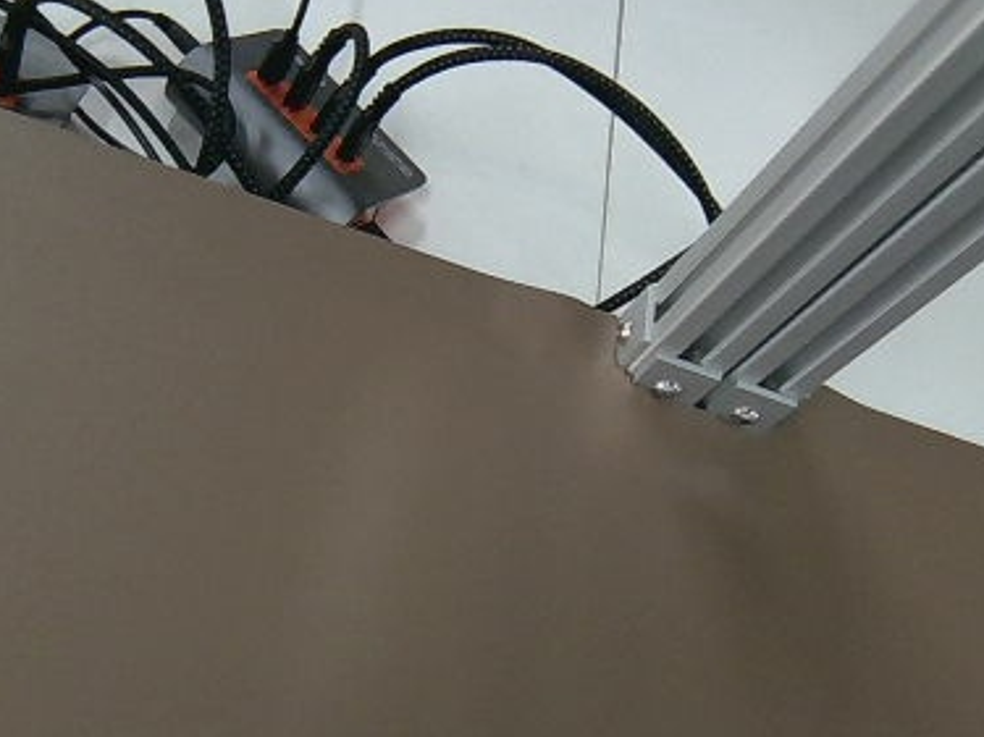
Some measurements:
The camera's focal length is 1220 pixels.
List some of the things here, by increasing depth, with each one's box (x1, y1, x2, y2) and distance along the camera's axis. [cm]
- black power cable: [336, 45, 722, 220]; 46.8 cm
- gray power strip: [168, 31, 425, 226]; 48.6 cm
- black power cable: [283, 24, 370, 110]; 49.4 cm

